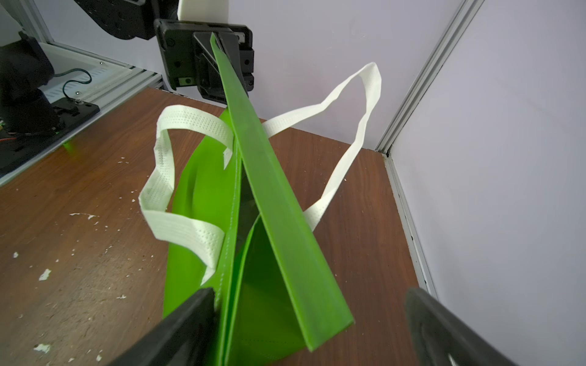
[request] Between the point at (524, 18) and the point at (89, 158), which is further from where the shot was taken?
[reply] The point at (89, 158).
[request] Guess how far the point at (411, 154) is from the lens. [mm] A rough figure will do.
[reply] Roughly 538 mm.
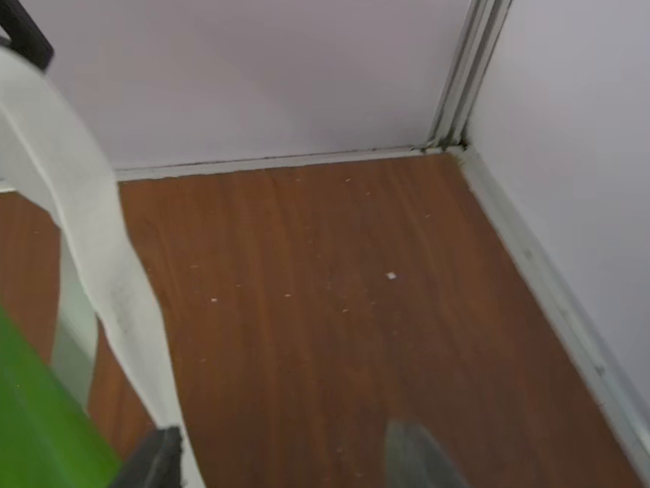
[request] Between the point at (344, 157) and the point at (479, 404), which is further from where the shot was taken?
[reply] The point at (344, 157).
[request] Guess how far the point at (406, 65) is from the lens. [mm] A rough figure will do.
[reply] Roughly 590 mm.
